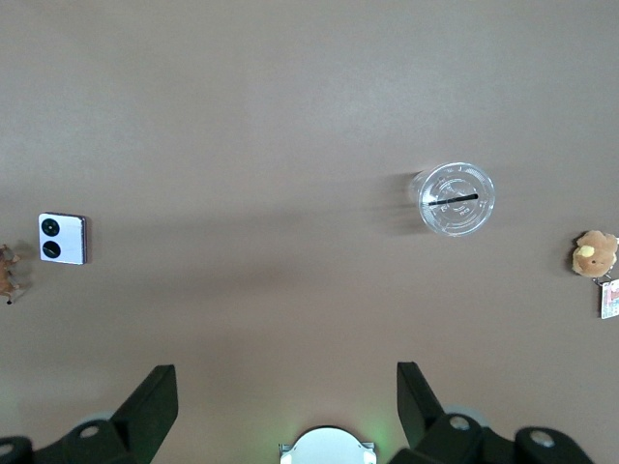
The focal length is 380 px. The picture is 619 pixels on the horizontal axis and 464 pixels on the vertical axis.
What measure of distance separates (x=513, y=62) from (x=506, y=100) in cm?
5.5

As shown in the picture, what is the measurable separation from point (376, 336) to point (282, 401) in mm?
223

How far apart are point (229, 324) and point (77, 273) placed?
290mm

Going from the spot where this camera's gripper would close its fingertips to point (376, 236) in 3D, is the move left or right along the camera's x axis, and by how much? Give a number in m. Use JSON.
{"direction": "right", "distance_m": 0.121}

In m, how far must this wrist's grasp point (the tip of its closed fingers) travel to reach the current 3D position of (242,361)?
0.579

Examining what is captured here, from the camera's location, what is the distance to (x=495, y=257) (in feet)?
2.100

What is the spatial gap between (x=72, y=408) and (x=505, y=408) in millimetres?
846

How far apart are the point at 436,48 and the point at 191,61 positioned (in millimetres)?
383

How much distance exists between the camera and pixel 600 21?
1.815 feet

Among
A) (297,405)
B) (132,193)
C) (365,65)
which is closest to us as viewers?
(365,65)

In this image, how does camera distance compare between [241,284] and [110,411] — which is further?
[110,411]

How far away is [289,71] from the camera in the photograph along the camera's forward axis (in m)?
0.586

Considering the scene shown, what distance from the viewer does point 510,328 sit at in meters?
0.667

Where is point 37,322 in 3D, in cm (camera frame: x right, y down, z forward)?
(-51.7, 16.8, 69.8)

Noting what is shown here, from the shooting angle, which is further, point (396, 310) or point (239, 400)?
point (239, 400)

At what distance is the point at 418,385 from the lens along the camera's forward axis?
0.127 meters

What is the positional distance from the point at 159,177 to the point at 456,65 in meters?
0.513

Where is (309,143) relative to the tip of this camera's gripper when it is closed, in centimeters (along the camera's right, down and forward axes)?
(0.8, -20.6, 44.6)

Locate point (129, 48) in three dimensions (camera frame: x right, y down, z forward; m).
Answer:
(-0.289, -0.292, 0.586)

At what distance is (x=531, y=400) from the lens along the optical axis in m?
0.698

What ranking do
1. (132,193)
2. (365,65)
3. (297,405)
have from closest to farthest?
(365,65) < (132,193) < (297,405)

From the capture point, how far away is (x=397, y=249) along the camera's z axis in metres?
0.644

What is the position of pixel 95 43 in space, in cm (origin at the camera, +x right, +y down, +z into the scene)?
(-34.3, -30.2, 58.6)

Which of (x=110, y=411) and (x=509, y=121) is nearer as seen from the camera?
(x=509, y=121)

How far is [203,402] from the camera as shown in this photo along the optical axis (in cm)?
72.4

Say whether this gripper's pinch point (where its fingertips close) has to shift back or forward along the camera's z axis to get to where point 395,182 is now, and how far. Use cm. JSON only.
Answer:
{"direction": "forward", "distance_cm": 45.5}

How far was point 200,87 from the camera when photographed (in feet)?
1.955
